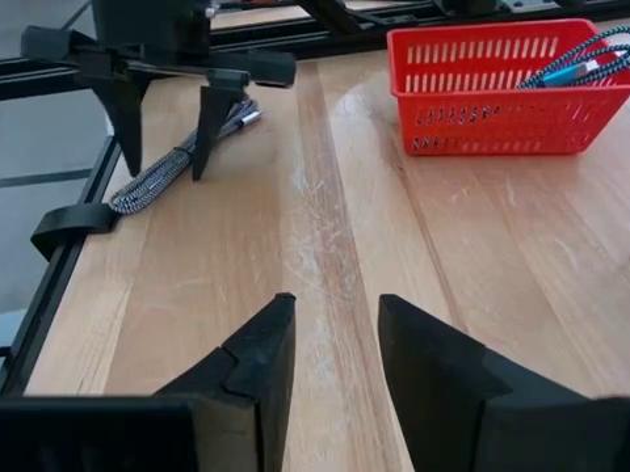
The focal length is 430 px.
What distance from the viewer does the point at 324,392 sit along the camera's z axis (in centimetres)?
20.2

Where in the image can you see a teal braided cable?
[589, 55]

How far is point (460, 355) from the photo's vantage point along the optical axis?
0.237ft

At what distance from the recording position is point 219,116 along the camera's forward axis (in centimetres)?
29.6

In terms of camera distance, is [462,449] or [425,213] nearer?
[462,449]

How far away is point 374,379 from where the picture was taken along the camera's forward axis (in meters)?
0.205

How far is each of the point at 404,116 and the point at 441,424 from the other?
0.843 feet

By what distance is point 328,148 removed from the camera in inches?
13.44

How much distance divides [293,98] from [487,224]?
221 millimetres

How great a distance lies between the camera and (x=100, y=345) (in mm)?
225

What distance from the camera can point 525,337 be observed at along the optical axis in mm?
216

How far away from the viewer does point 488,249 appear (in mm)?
257

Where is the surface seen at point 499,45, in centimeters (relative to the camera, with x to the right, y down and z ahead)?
(15.1, -15.7, 35.5)

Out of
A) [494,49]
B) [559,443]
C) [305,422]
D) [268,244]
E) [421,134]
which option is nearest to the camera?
[559,443]

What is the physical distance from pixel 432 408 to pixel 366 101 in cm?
35.0

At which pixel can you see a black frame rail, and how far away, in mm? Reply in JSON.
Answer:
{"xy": [70, 262], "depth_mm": 270}

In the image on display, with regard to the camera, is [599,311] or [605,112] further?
[605,112]

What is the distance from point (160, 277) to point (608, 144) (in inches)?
12.99

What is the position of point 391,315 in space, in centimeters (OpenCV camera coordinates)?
(1.6, 1.7, 9.3)
